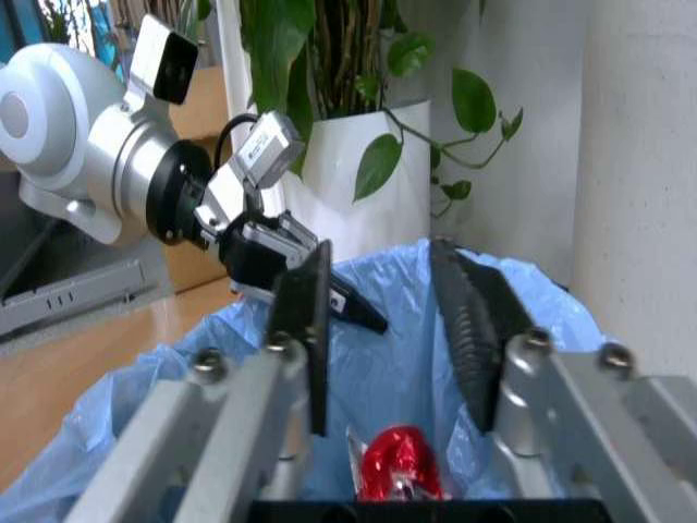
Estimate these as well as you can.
- Give the depth of the point at (511,81) relative to the camera.
- Relative to the camera, the point at (511,81) sits at a depth of 87.7 centimeters.
- Give the depth of the point at (341,276) relative to the camera.
- Relative to the camera, the point at (341,276) sits at a depth of 29.6 centimeters.
- Give the depth of the point at (347,307) relative to the camera.
- Relative to the camera, the point at (347,307) sits at a depth of 28.7 centimeters.
- Give the depth of the point at (358,306) relative to the camera.
- Relative to the camera, the point at (358,306) sits at a depth of 28.7 centimeters.
- Give the depth of the point at (114,221) relative to the camera.
- Relative to the camera, the point at (114,221) sits at a depth of 31.0 centimeters.
- Give the depth of the point at (596,272) relative to the camera.
- Relative to the camera, the point at (596,272) sits at a depth of 28.4 centimeters.
- How far off is the point at (211,293) from whoever took this picture?
- The depth at the point at (211,293) is 122.5 centimeters.
- Let me check the distance from the point at (358,306) to the point at (596,272).
- A string stretched from the point at (358,306) to the point at (596,272) would measure 19.4 centimeters.
